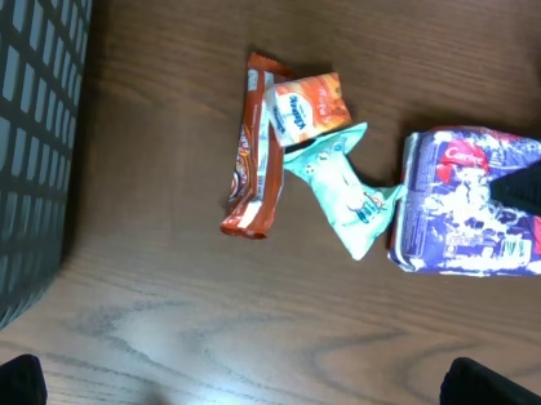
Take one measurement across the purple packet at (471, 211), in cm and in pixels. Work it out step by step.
Physical size ≈ 12.9 cm
Edge pixels: (467, 274), (477, 127)
Size in the image = √((477 − 467)² + (274 − 127)²) = 147 px
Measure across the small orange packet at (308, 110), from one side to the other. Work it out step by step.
Physical size ≈ 5.0 cm
Edge pixels: (299, 80), (316, 135)
Size in the image = √((316 − 299)² + (135 − 80)²) = 58 px
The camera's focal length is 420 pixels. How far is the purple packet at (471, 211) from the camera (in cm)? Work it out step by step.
Distance from the camera = focal length × physical size / size in the image = 420 × 12.9 / 147 = 36.9 cm
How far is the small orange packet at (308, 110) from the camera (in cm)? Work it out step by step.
Distance from the camera = focal length × physical size / size in the image = 420 × 5.0 / 58 = 36.2 cm
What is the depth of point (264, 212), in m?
0.379
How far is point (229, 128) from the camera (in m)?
0.407
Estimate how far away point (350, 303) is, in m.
0.416
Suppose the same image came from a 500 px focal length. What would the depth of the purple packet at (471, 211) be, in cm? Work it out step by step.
Distance from the camera = focal length × physical size / size in the image = 500 × 12.9 / 147 = 43.9 cm
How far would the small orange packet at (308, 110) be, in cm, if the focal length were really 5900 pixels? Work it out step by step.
Distance from the camera = focal length × physical size / size in the image = 5900 × 5.0 / 58 = 508.6 cm
